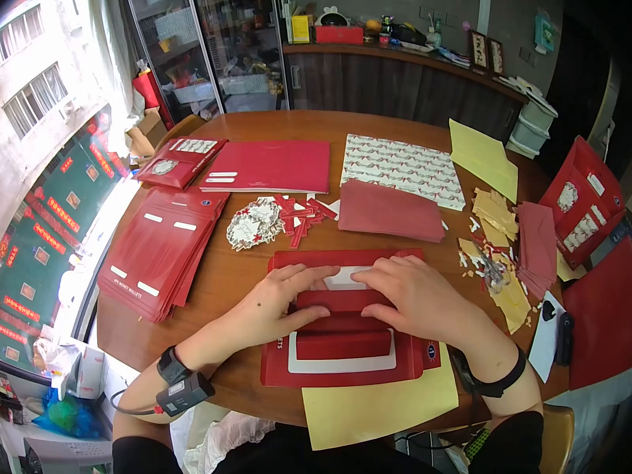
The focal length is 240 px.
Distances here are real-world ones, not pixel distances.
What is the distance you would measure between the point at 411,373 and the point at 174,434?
3.741 feet

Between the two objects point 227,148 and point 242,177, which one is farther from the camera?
point 227,148

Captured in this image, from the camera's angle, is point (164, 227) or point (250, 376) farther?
point (164, 227)

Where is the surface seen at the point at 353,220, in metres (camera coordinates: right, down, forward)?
(0.063, -0.028, 0.401)

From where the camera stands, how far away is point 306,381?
275 millimetres

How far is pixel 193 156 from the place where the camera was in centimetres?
51.4

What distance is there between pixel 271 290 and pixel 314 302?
0.248ft

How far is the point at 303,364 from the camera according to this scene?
0.284 meters

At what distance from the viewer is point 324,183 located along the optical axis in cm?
46.4

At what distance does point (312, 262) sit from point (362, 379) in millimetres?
189

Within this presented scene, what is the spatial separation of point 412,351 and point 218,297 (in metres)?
0.295

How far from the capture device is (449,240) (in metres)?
0.393

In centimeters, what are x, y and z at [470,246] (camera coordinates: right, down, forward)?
(28.7, 1.4, 38.1)

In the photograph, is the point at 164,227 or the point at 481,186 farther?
the point at 481,186

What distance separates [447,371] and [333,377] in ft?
0.556

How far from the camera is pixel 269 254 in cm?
38.1

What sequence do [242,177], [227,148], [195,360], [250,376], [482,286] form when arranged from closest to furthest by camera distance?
[195,360], [250,376], [482,286], [242,177], [227,148]

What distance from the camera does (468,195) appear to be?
1.469ft

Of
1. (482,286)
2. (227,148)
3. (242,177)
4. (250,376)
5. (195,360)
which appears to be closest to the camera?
(195,360)

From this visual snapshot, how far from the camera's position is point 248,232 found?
40.0 centimetres

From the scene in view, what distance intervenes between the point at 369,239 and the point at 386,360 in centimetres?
19.3

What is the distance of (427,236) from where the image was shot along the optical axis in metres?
0.384

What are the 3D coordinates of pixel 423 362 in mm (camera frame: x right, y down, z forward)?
(152, 169, 277)
